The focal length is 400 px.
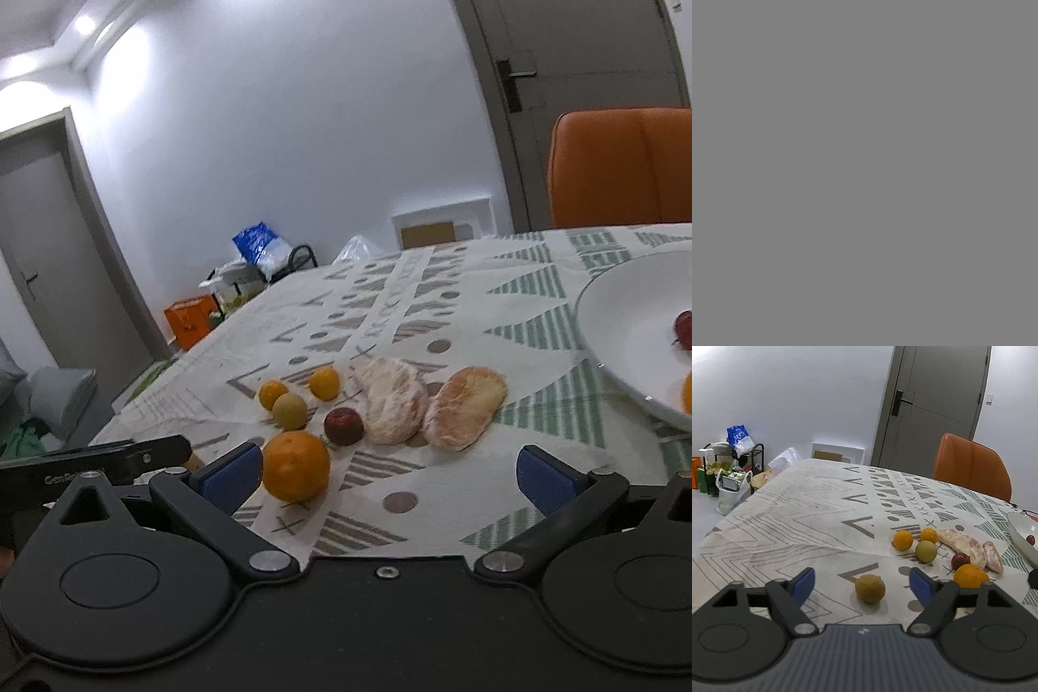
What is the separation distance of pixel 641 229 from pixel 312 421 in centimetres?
43.6

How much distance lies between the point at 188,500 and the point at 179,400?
0.341 meters

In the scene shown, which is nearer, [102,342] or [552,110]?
[552,110]

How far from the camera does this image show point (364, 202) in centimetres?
177.7

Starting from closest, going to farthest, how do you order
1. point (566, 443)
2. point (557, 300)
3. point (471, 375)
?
point (566, 443) < point (471, 375) < point (557, 300)

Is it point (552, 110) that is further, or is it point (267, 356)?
point (552, 110)

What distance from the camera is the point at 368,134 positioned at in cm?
158.8

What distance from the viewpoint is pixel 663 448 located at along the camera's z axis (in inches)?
5.90

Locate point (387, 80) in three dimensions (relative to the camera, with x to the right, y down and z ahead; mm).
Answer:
(147, -1132, 1415)

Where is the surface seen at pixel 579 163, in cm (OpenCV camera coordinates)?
(39.3, -32.0, 54.7)

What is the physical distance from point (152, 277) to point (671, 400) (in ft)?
9.793

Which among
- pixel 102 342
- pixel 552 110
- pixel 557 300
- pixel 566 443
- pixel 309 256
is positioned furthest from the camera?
pixel 102 342

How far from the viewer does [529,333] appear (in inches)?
10.88

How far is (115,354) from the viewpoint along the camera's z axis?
245.8cm

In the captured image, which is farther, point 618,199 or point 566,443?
point 618,199

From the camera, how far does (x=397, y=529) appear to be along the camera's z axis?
0.180m

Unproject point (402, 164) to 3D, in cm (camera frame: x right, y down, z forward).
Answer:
(23.6, -79.8, 160.8)

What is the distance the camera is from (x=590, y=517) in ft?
0.201

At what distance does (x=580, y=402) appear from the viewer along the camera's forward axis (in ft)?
0.653

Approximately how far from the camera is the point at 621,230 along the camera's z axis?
0.387m

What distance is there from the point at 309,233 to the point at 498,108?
3.603ft

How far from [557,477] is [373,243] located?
1.847m

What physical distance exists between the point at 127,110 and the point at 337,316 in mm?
2565
